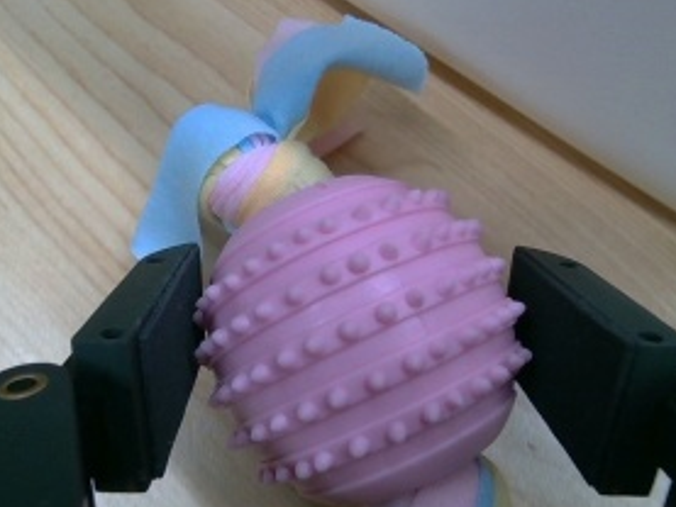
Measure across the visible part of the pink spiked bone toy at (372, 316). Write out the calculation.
Actual size: about 4.6 cm
Edge pixels: (218, 378), (502, 266)
Apparent size = sqrt((502 - 218)^2 + (378 - 266)^2) = 305 px
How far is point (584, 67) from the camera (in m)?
0.12
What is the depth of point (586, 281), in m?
0.09
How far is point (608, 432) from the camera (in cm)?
7.2
